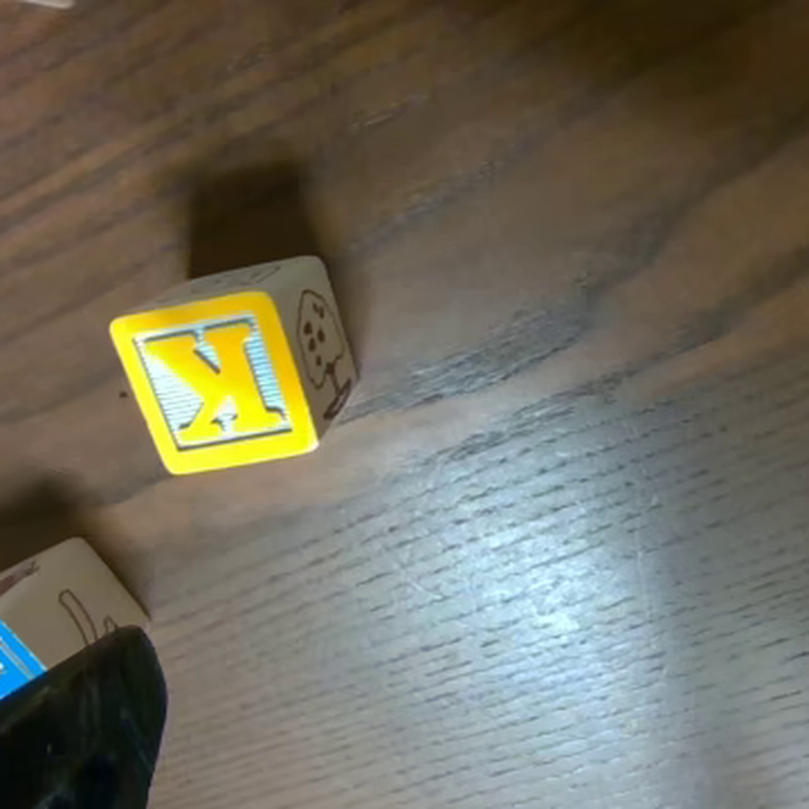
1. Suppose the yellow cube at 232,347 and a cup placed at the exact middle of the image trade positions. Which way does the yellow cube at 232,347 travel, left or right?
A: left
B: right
B: right
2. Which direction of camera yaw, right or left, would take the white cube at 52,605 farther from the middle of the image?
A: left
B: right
B: right
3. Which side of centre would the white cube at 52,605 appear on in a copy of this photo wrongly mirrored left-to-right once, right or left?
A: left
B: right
B: right
